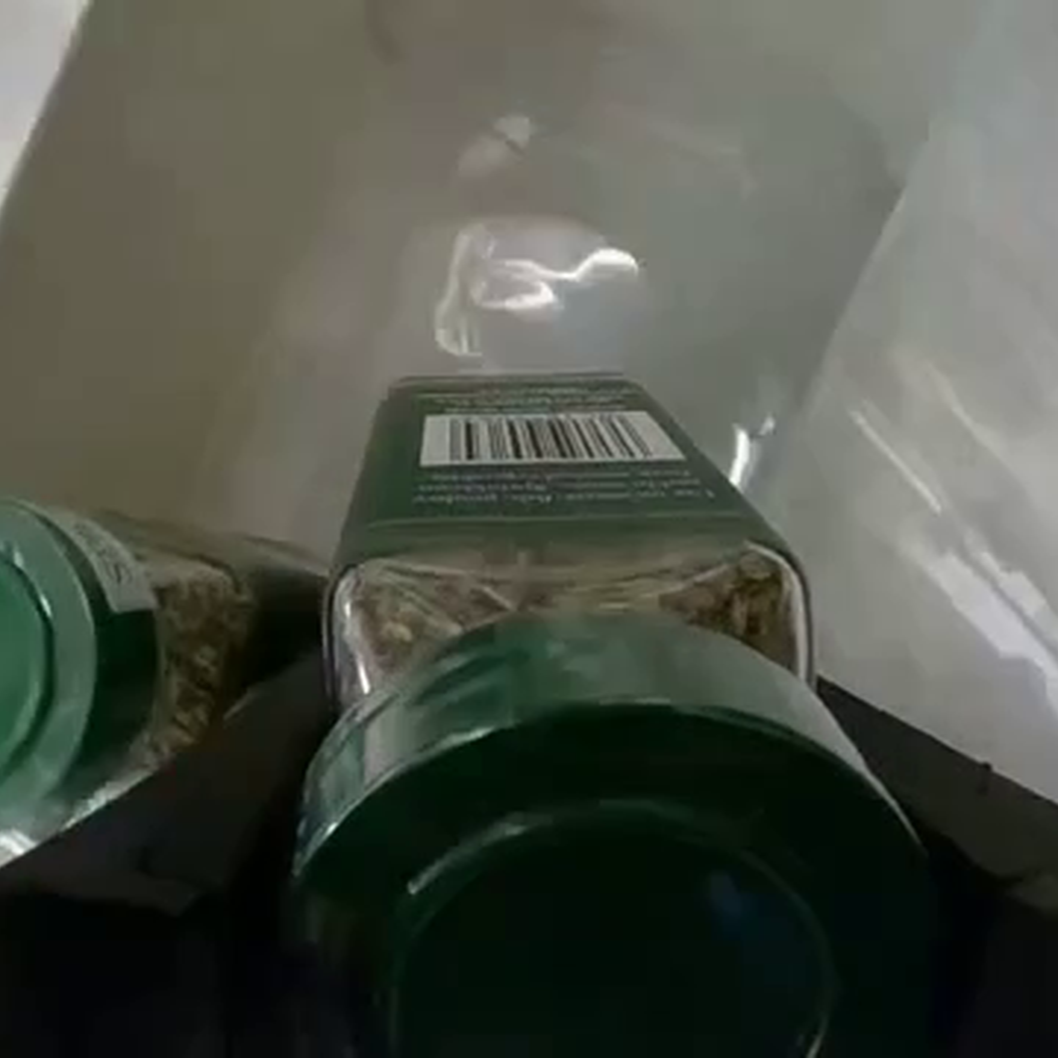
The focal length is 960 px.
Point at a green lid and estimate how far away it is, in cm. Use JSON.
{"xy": [612, 877], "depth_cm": 6.2}
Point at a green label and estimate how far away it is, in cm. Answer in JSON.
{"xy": [521, 454], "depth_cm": 10.7}
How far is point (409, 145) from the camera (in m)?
0.23
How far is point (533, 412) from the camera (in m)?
0.12
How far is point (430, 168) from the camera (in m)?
0.23
